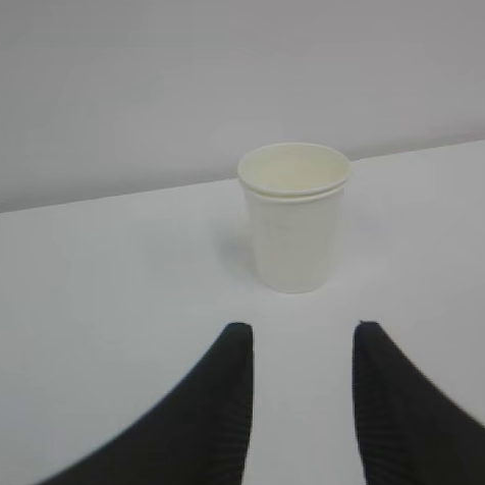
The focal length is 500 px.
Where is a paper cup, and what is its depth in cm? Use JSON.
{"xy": [292, 218], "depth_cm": 30.5}
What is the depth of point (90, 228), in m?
0.414
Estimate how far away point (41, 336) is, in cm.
31.0
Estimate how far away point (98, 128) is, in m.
0.445
